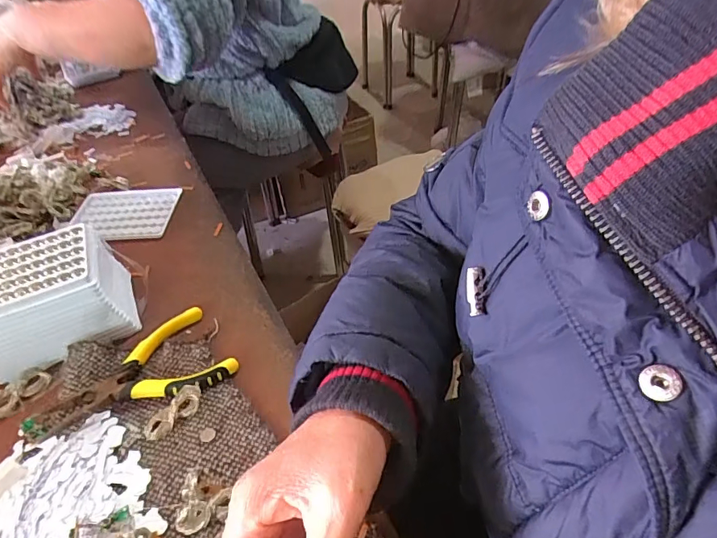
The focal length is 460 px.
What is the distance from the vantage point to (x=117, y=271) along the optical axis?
0.498 meters

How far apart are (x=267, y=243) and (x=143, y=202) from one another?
1.017 meters

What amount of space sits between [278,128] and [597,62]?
35.02 inches

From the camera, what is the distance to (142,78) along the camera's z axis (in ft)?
2.998

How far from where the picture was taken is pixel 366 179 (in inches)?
43.79

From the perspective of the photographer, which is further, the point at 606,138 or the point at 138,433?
the point at 138,433

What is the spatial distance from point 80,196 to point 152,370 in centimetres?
34.4

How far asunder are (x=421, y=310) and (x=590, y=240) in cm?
14.3

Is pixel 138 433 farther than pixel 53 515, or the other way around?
pixel 138 433

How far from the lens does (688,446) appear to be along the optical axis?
0.474ft

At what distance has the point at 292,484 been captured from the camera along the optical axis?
20.6 cm

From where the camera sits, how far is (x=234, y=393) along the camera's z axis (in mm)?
397

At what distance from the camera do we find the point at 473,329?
0.786ft

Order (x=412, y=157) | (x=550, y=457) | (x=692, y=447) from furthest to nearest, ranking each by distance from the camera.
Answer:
1. (x=412, y=157)
2. (x=550, y=457)
3. (x=692, y=447)

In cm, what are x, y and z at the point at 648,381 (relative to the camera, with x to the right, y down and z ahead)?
(9.6, 3.7, 15.1)

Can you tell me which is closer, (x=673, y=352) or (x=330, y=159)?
(x=673, y=352)

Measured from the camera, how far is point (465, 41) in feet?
4.961

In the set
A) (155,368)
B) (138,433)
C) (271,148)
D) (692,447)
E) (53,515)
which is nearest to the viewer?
(692,447)

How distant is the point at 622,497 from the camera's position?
0.167m

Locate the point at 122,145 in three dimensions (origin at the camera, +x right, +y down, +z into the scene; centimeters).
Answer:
(-38.3, -20.1, 74.7)

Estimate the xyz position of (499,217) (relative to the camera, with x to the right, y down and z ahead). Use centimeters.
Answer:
(6.9, -2.6, 22.6)

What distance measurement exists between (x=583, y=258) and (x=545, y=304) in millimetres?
46

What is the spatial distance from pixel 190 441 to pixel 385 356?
0.703 ft
